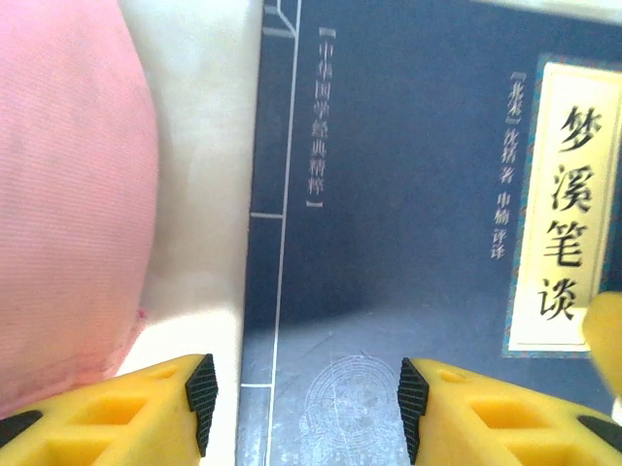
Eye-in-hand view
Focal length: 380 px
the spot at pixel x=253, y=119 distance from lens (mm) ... 110
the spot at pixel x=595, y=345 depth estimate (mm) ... 112
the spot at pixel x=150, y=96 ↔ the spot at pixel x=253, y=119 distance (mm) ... 28
